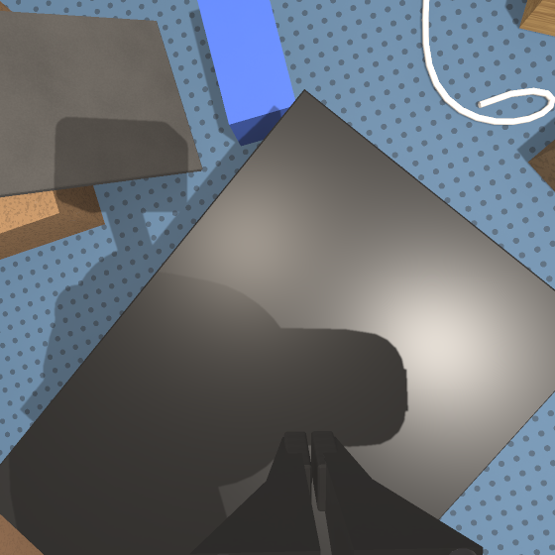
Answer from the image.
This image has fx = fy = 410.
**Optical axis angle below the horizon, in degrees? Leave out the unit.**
85

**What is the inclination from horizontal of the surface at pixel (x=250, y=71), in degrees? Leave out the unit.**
0

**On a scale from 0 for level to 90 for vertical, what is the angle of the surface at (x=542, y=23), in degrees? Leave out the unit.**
90

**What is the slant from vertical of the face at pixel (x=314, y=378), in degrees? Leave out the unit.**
90

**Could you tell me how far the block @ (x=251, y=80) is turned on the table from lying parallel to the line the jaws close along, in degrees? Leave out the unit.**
76

